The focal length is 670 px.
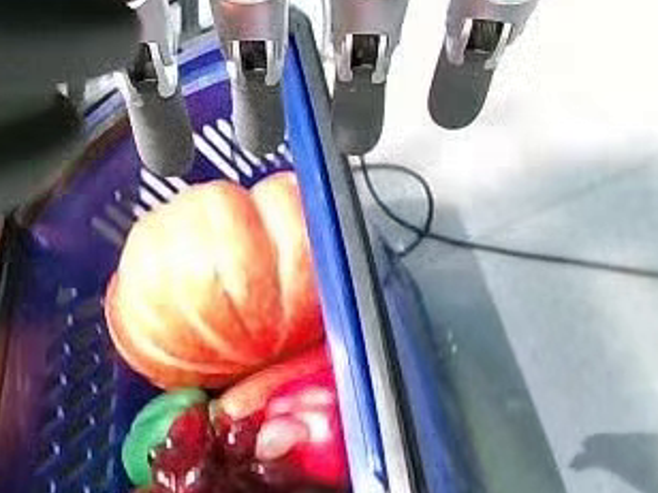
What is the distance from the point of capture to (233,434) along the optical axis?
1.486ft

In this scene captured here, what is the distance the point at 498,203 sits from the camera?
778 millimetres

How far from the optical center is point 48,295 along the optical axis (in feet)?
1.836

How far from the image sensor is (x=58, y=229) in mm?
586

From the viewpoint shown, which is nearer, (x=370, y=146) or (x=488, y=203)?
(x=370, y=146)

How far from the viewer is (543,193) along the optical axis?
0.758 m

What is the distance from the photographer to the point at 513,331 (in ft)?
2.257

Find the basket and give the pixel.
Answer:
(379,393)

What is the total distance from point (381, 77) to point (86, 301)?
49.1 centimetres

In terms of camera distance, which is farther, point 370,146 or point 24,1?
point 370,146

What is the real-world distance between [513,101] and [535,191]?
0.141m

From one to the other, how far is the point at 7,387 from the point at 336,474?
246mm

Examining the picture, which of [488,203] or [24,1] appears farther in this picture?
[488,203]

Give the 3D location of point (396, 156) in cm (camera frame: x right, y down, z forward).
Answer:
(8.9, -11.6, 89.5)

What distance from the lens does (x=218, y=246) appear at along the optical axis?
0.481 metres

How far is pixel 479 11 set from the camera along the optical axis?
0.136m

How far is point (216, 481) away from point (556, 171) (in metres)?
0.524

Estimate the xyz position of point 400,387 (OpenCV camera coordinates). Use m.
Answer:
(0.031, 0.060, 0.283)
